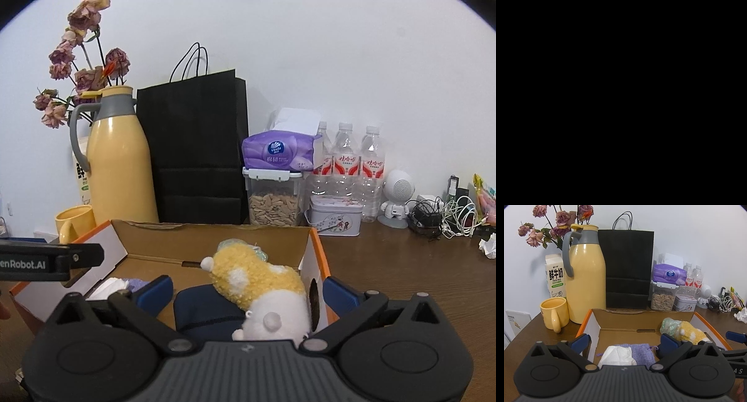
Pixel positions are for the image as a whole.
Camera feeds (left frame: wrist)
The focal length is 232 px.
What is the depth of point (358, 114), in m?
0.452
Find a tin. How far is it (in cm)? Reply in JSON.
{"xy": [337, 217], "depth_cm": 41.9}
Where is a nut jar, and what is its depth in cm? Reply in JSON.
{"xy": [274, 201], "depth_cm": 43.1}
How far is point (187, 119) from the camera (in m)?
0.430
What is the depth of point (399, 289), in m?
0.265
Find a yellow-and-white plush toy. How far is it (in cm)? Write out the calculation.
Position in the image: (256, 278)
Edge pixels: (235, 304), (300, 276)
Span in pixels = √((300 − 235)² + (304 − 276)²) = 71 px
True span ≈ 7.0 cm
Distance = focal length × true span ÷ span in pixels = 232 × 7.0 ÷ 71 = 22.9 cm
